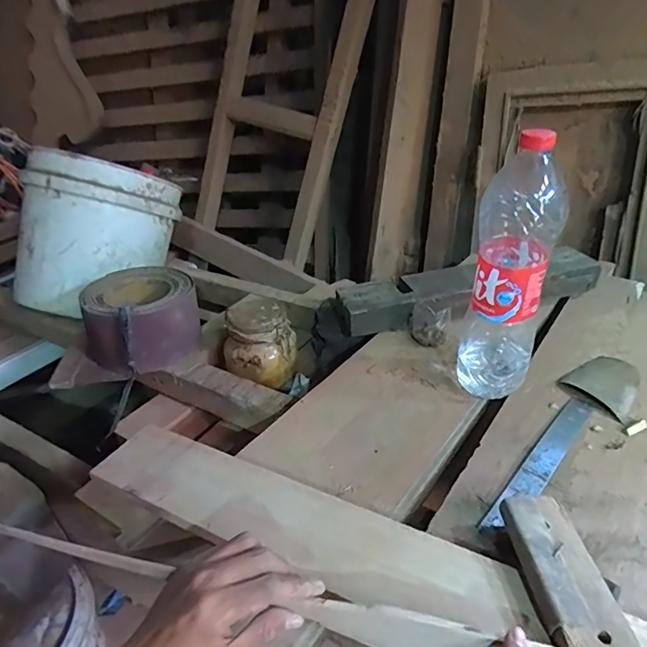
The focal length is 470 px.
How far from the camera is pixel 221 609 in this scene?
1.001 feet

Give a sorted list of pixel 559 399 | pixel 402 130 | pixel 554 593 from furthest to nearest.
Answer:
pixel 402 130 > pixel 559 399 > pixel 554 593

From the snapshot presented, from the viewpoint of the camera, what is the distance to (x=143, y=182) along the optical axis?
2.889 ft

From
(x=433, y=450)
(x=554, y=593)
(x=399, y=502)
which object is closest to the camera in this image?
(x=554, y=593)

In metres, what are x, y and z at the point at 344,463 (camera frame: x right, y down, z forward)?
(0.023, 0.156, 0.527)

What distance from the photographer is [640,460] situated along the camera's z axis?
0.505 m

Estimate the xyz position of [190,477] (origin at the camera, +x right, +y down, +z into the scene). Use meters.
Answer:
(-0.138, 0.160, 0.489)

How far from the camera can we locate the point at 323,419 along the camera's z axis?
58.3cm

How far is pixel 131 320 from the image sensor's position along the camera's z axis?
0.677m

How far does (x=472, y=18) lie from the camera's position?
0.933 m

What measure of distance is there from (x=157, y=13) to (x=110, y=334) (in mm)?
1125

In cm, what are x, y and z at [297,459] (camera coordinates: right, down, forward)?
(-3.0, 15.4, 53.4)

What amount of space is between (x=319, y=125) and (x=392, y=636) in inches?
40.97

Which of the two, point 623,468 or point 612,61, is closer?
point 623,468

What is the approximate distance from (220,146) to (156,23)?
423 mm

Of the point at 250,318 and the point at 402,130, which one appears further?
the point at 402,130

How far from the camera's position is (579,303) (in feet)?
2.584

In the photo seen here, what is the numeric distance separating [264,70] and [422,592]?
1.374 metres

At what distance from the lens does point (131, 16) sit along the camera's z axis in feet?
4.813

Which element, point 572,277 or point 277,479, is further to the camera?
point 572,277

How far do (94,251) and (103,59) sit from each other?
1070 millimetres

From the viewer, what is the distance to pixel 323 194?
1221mm

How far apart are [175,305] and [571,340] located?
1.948ft
